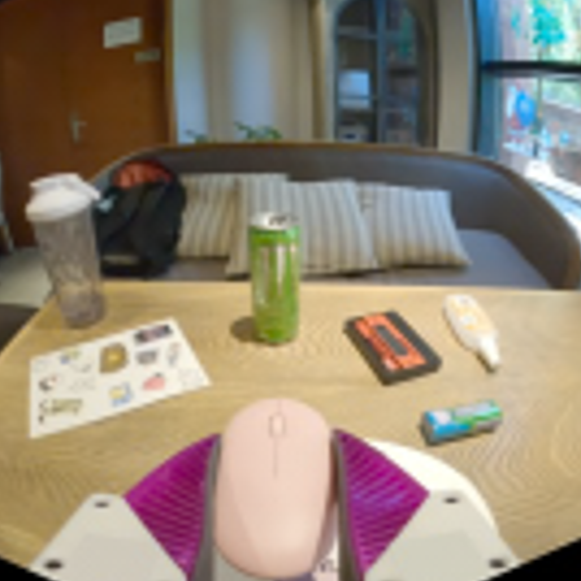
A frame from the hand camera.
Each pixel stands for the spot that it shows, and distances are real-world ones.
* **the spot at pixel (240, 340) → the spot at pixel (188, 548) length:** 40.1 cm
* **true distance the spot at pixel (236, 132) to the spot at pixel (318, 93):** 70.5 cm
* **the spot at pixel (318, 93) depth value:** 241.4 cm
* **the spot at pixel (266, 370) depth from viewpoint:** 42.2 cm
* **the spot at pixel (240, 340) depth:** 47.4 cm
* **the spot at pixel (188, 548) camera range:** 7.5 cm
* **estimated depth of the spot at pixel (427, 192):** 134.3 cm
